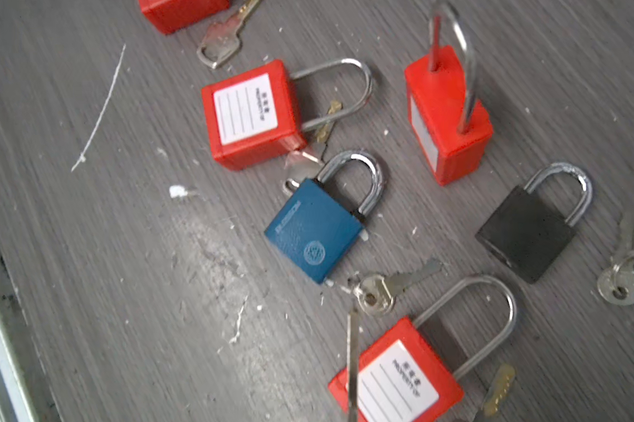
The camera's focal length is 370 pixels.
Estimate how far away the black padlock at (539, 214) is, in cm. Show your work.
Physical span ≈ 3.1 cm
Endpoints: (512, 191), (570, 240)
Span in the image = √((570 - 512)² + (240 - 191)²) = 76 px
Depth = focal length · physical span / span in the image = 370 · 3.1 / 76 = 15.1 cm
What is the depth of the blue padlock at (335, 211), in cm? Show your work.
Physical span ≈ 3.6 cm
Endpoints: (301, 184), (360, 231)
Span in the image = √((360 - 301)² + (231 - 184)²) = 75 px
Depth = focal length · physical span / span in the image = 370 · 3.6 / 75 = 17.8 cm
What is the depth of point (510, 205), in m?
0.168
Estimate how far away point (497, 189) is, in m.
0.180
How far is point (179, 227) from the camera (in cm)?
20.8
